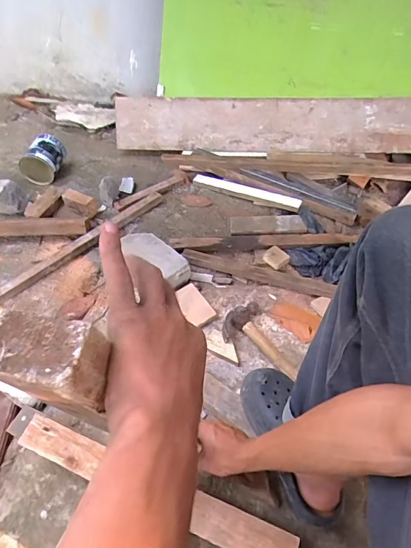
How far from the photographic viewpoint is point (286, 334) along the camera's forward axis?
3.027ft

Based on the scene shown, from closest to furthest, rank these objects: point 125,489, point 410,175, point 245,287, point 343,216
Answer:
point 125,489 → point 245,287 → point 343,216 → point 410,175

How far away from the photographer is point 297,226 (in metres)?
1.090

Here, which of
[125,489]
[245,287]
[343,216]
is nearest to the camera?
[125,489]

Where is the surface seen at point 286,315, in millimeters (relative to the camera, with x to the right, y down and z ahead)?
(199, 102, 945)

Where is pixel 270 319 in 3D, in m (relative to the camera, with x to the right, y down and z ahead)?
(0.159, 0.111, 0.947)

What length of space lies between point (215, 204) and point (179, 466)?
106.4 centimetres

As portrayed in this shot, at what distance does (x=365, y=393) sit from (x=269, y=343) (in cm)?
49.0

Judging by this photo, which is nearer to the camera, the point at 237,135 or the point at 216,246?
the point at 216,246

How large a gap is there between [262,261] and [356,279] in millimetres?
590

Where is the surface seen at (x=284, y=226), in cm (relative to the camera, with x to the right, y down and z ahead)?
(22.2, -13.4, 108.4)

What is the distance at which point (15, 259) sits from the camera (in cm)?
106.1

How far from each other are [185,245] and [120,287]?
816mm

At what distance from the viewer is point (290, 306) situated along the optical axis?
37.90 inches

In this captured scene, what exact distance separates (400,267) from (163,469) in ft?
1.086

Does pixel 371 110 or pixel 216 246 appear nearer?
pixel 216 246

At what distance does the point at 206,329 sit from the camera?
931 mm

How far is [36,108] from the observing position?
1.484m

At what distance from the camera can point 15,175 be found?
1.270 meters

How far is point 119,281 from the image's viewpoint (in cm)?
24.9

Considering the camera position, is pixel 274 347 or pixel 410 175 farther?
pixel 410 175

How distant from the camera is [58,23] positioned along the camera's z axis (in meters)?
1.340

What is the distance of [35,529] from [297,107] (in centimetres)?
132.2
